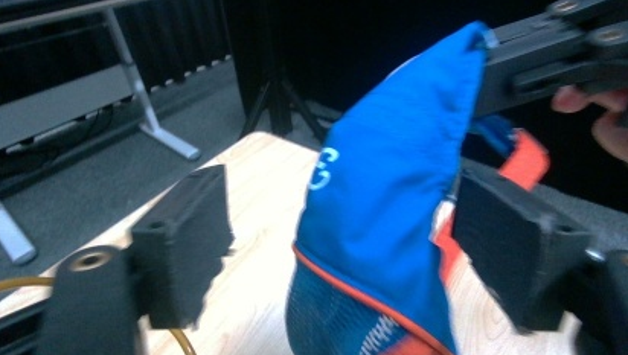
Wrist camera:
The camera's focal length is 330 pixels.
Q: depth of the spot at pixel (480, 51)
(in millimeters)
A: 110 millimeters
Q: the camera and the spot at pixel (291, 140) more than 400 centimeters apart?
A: no
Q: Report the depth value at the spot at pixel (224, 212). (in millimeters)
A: 94 millimeters
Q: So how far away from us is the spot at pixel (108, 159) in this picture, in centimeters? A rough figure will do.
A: 163 centimeters
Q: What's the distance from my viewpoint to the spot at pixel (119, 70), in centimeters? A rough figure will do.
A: 153 centimeters
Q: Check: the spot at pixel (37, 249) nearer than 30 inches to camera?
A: no
